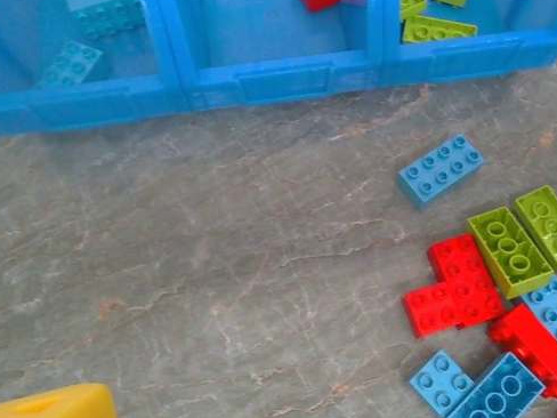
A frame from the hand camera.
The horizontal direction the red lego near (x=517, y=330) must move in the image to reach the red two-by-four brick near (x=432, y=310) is left.
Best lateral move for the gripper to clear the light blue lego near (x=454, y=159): left.
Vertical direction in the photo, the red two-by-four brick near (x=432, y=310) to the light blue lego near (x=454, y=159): up.
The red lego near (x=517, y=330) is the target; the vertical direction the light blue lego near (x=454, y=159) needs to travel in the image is down.
